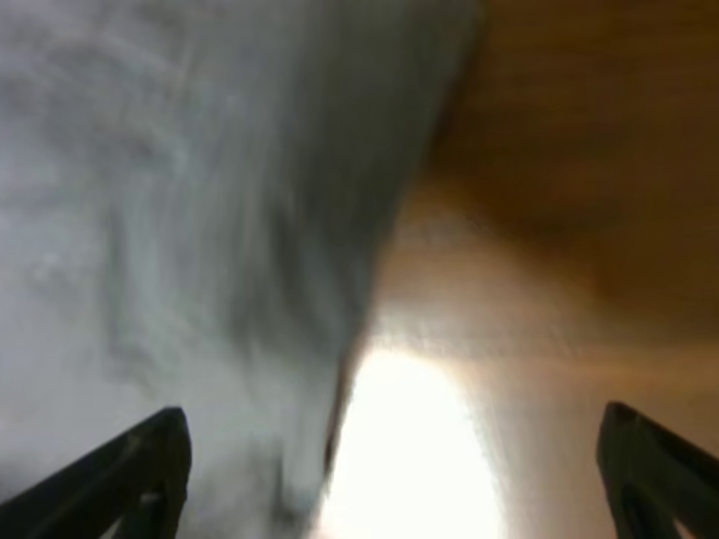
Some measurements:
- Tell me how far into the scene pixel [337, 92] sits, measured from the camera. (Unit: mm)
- 121 mm
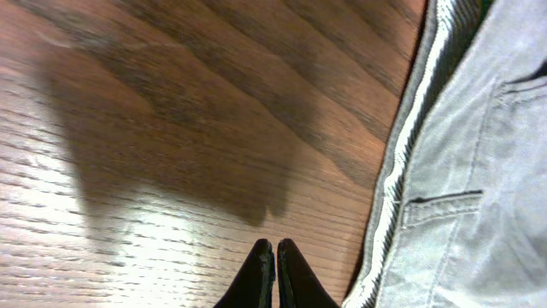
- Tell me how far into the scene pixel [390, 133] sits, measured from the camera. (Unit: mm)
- 113 mm
